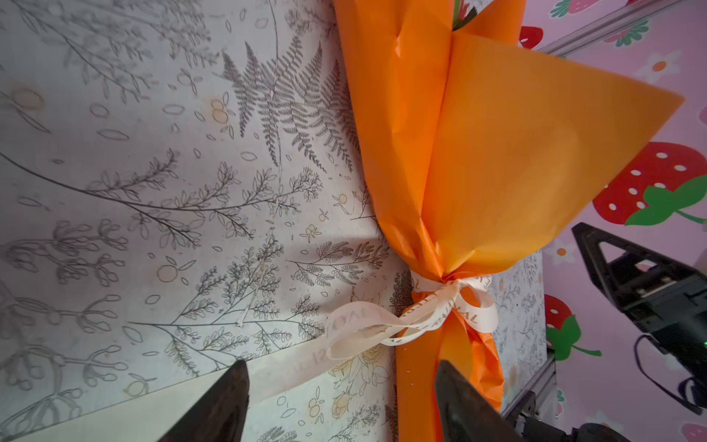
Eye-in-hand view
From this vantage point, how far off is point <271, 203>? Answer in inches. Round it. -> 7 inches
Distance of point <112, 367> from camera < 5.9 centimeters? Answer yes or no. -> No
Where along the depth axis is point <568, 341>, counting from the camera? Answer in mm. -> 617 millimeters
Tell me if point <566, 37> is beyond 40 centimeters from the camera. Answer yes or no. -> Yes
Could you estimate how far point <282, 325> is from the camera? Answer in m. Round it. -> 0.18 meters
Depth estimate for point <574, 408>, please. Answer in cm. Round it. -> 61 centimeters
